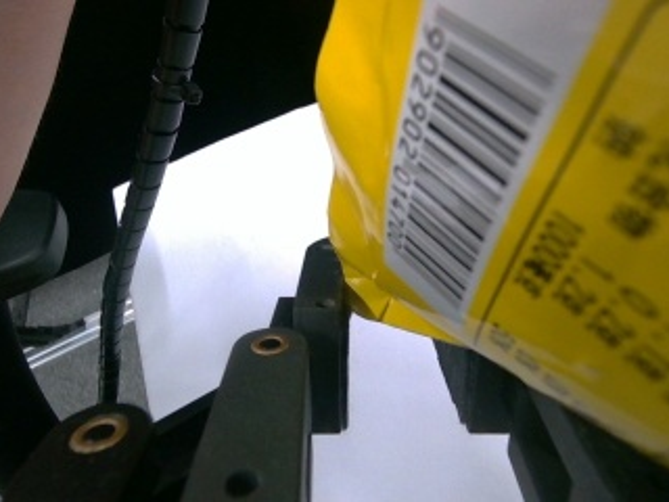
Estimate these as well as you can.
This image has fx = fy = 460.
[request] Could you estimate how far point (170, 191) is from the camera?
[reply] Approx. 392 millimetres
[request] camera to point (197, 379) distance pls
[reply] Approx. 254 millimetres
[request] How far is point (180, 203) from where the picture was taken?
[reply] Approx. 376 millimetres
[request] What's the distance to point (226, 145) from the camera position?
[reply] Approx. 421 millimetres
